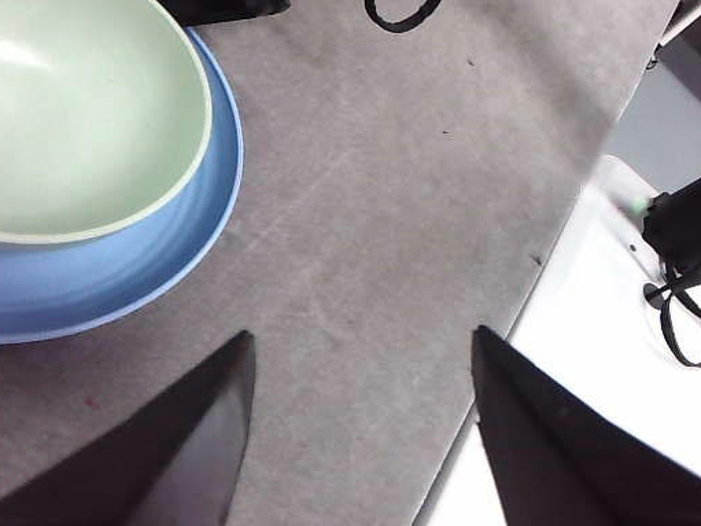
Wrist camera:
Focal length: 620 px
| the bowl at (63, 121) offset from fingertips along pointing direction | 17.9 centimeters |
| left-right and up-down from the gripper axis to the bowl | 14.1 centimeters to the left, 0.2 centimeters up |
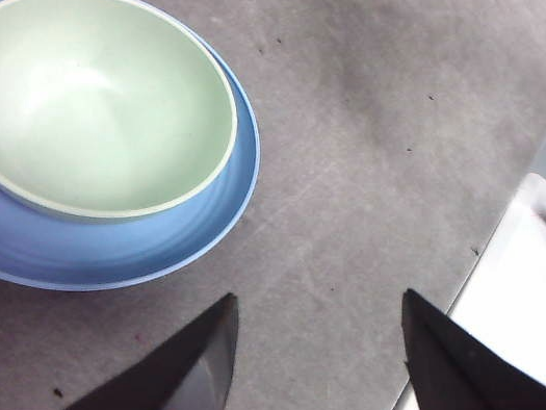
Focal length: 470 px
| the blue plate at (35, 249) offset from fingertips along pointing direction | 9.8 centimeters |
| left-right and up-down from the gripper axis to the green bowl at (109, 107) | 13.3 centimeters to the left, 1.7 centimeters up |
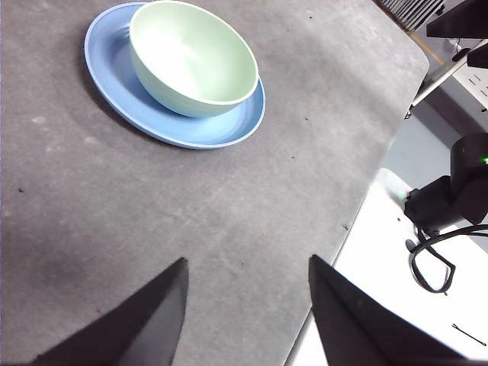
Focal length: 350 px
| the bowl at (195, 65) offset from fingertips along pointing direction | 33.5 centimeters |
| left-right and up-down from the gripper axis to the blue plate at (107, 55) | 14.8 centimeters to the left, 6.9 centimeters up |
